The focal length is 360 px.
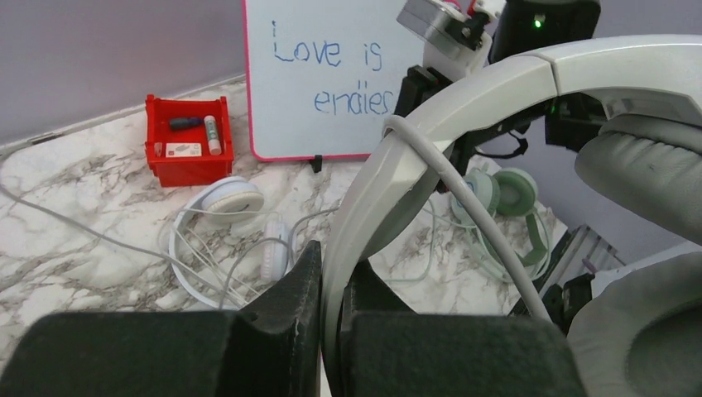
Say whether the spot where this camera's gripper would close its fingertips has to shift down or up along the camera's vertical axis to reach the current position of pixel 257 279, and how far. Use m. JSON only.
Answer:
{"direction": "down", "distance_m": 0.097}

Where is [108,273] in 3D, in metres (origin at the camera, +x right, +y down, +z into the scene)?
(-0.337, 0.097, 0.486)

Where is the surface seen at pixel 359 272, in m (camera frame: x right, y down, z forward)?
(0.002, 0.020, 0.103)

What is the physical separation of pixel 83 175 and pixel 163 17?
28.3cm

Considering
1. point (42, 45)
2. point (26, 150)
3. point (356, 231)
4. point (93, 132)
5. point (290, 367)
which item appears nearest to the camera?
point (290, 367)

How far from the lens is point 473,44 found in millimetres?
254

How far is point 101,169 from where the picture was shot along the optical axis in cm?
56.3

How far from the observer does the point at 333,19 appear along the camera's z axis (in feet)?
2.033

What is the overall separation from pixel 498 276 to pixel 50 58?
0.805 meters

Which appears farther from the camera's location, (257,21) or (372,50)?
(372,50)

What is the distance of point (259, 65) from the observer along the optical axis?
1.947 ft

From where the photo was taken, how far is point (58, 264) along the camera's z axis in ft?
1.556

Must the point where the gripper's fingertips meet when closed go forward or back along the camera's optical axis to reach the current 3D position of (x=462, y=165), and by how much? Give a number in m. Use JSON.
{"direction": "forward", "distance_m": 0.188}

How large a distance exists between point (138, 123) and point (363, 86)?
409 mm

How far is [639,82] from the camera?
0.271 feet

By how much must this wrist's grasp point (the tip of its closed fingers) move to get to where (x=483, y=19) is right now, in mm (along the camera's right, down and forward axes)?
(96, -145, 95)

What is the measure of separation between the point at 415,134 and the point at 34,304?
0.564 m

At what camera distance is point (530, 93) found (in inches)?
3.40

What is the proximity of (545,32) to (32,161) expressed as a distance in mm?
693

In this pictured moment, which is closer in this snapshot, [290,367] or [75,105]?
[290,367]

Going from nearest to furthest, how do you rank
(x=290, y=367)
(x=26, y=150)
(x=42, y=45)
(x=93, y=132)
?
1. (x=290, y=367)
2. (x=42, y=45)
3. (x=26, y=150)
4. (x=93, y=132)

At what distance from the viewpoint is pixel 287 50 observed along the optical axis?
604 millimetres

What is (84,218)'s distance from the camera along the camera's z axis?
0.516 m

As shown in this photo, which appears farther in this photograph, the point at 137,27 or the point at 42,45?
the point at 137,27

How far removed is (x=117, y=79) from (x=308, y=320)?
69.4 cm

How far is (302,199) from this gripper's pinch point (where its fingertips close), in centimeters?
50.3

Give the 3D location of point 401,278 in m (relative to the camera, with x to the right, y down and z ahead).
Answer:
(0.080, 0.130, 0.615)
